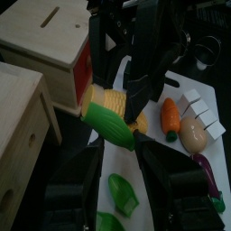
Pick the nearer of point <223, 100> and point <48, 31>. Answer in a sentence.

Point <48, 31> is closer to the camera.

what's the gap in depth from point <117, 187> to point <79, 125>
A rough figure will do. Tell me briefly.

Looks like 6 cm.

Can you see whether point <21, 72> or point <32, 44> is farther from the camera? Answer in a sentence.

The more distant is point <32, 44>.

How far away does point <204, 124> sit from the point where this was shot? A rough figure will do. Tell me briefly.

Looks like 30 cm.

